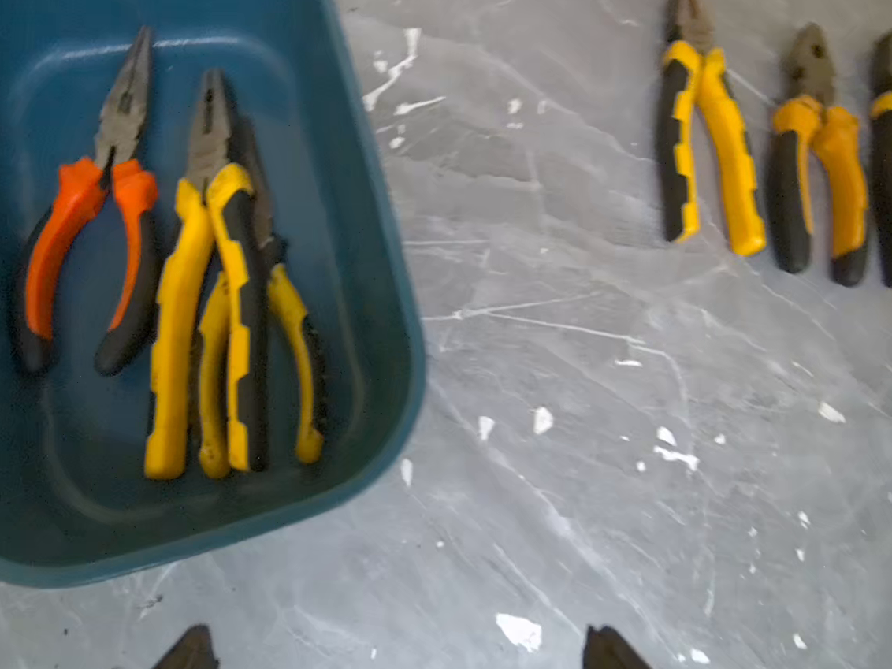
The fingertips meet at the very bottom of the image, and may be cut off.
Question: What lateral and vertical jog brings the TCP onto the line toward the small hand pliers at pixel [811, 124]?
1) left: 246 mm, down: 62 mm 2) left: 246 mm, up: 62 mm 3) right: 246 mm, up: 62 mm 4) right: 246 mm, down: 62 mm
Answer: 3) right: 246 mm, up: 62 mm

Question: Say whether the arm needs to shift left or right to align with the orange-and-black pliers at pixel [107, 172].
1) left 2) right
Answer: 1) left

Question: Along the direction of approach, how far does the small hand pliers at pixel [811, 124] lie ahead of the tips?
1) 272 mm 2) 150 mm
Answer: 1) 272 mm

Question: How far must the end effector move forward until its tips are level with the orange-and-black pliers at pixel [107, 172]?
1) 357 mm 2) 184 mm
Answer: 2) 184 mm

